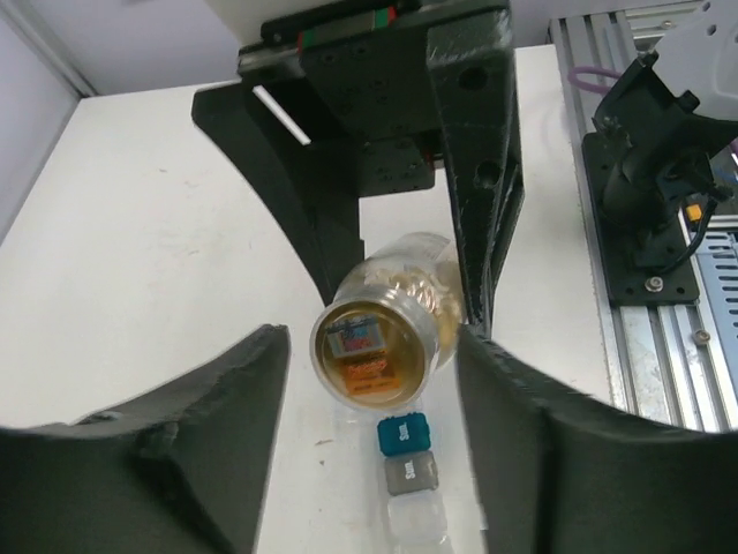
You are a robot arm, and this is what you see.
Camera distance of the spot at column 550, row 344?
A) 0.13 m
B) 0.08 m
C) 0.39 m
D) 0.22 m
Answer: C
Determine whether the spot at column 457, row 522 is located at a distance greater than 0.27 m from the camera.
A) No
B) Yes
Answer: B
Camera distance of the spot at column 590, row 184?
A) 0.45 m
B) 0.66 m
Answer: A
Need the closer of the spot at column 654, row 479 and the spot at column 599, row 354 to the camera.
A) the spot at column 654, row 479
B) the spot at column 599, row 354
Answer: A
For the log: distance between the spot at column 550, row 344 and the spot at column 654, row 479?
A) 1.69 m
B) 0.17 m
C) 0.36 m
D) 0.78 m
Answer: C
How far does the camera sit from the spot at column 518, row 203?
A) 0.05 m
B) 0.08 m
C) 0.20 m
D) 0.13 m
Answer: C
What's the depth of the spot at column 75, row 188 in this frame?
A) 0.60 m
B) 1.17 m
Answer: A
